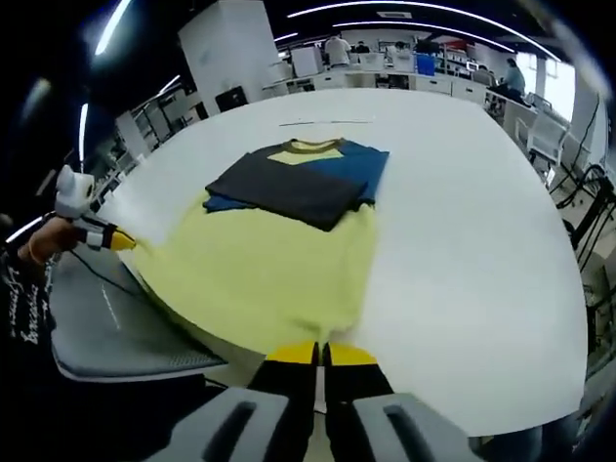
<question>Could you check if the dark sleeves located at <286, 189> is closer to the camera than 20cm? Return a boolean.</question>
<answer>false</answer>
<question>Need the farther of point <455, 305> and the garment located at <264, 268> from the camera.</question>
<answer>the garment located at <264, 268></answer>
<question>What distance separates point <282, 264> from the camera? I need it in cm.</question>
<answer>22.6cm</answer>
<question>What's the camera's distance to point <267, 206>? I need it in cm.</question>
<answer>30.0cm</answer>
